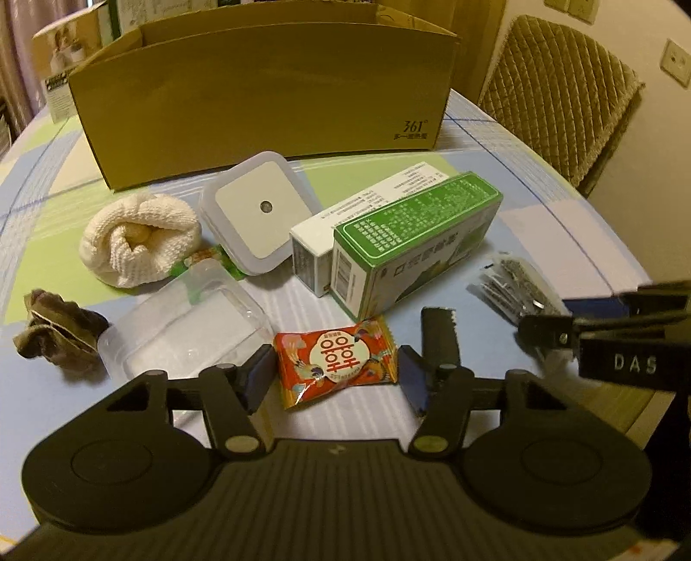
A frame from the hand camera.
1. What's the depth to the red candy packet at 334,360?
0.154 m.
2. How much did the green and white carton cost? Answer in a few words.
Can't tell from the photo.
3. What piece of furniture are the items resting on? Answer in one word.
Table
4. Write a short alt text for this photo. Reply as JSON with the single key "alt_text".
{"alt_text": "A black gripper at a red packet on a cloth-covered table, with small cartons, a clear plastic container and a large cardboard box nearby."}
